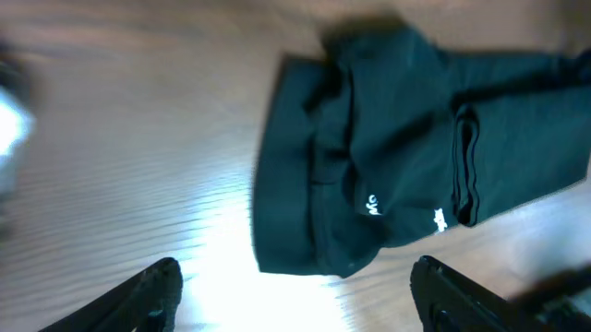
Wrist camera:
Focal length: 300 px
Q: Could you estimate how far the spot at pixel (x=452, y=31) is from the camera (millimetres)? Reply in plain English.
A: The spot at pixel (x=452, y=31) lies at roughly 292 millimetres from the camera.
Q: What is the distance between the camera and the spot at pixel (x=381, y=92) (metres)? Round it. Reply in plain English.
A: The depth of the spot at pixel (x=381, y=92) is 0.24 metres.
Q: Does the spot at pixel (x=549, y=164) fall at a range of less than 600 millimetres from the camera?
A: yes
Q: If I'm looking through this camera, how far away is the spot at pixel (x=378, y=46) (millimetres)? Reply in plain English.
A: From the viewpoint of this photo, the spot at pixel (x=378, y=46) is 238 millimetres away.
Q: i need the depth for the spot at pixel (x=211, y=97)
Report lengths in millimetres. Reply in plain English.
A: The camera is separated from the spot at pixel (x=211, y=97) by 236 millimetres.
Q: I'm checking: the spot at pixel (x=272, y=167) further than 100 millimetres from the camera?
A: yes
